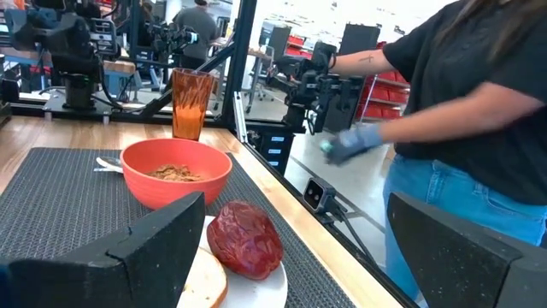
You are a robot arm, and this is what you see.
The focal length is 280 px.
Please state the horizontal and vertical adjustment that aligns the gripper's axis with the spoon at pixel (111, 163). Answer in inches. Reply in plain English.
Aligning the claw with the spoon at pixel (111, 163) in gripper coordinates takes 11.0 inches left and 4.3 inches down.

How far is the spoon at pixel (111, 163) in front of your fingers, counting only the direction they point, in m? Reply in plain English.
Only counting the approach direction, the spoon at pixel (111, 163) is forward of the fingertip plane by 0.322 metres.

